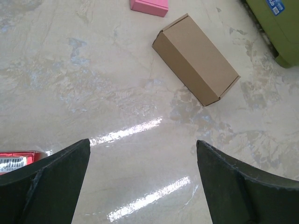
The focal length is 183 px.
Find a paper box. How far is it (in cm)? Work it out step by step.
Position in the image: (196, 58)
Opposite edges: (166, 26), (223, 93)
Size in pixels = √((223 - 166)² + (93 - 26)²) = 88 px
True size ≈ 17.6 cm
Depth = focal length · true size / size in pixels = 183 · 17.6 / 88 = 36.6 cm
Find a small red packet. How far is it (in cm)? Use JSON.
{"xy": [16, 160], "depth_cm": 22.8}
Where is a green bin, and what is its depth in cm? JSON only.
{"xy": [275, 28], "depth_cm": 51.1}
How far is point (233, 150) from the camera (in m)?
0.403
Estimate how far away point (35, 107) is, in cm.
28.8
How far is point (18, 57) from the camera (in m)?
0.299
